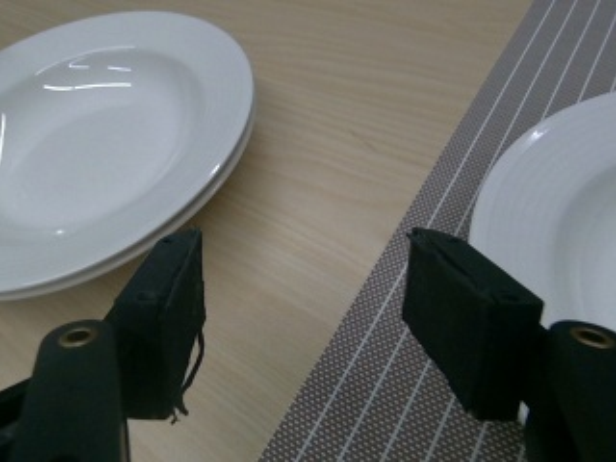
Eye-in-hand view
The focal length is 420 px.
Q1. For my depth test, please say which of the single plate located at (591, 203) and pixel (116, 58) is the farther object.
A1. pixel (116, 58)

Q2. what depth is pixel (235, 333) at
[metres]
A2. 0.184 m

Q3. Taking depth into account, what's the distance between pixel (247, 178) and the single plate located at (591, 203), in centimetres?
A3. 16.2 cm

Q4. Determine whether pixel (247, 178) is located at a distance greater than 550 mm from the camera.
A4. no

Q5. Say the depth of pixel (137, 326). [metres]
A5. 0.068 m

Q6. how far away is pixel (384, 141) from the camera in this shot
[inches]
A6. 9.6 in

